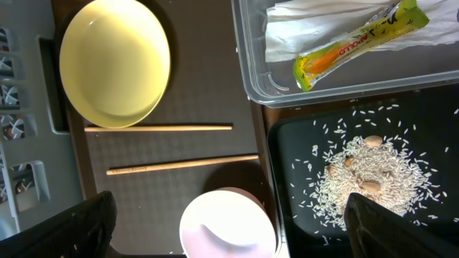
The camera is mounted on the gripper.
Query: left or right of the gripper, the plate near (115, 56)?
[A] left [B] right
Result: [A]
Query: You're trying to reach the black tray near (427, 107). Move left or right?
[A] right [B] left
Result: [A]
Query: Along the gripper's forward direction, how far do the fingertips have left to the plate near (115, 56)?
[A] 28.5 cm [B] 15.2 cm [C] 8.1 cm
Result: [A]
Query: My hand camera: how far up or down to the plate near (115, 56) from my aim?
[A] 2.4 cm up [B] 2.4 cm down
Result: [A]
Query: What forward distance along the gripper's axis separates the fingertips from the black tray near (427, 107)?
[A] 17.7 cm [B] 8.8 cm
Result: [A]
